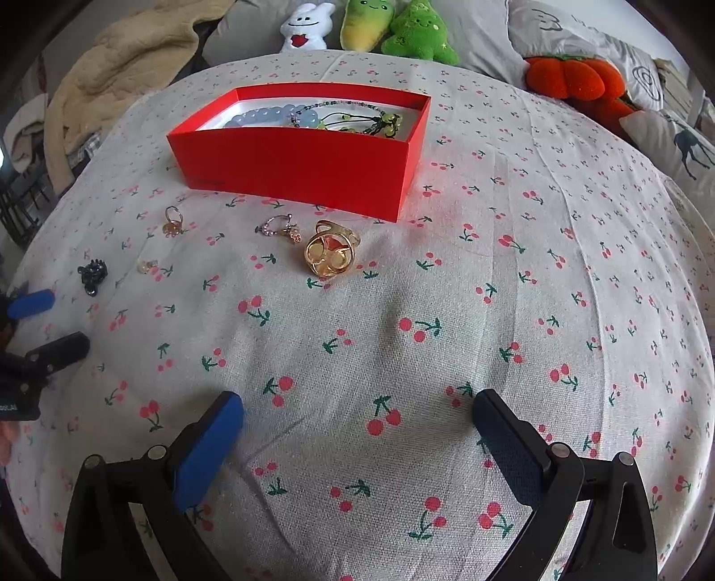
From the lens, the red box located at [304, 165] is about 14.2 cm away.
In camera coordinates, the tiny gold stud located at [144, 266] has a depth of 14.0 cm.
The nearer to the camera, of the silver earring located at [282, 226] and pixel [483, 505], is pixel [483, 505].
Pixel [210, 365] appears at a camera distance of 11.1 cm.
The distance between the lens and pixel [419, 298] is 12.7 cm.
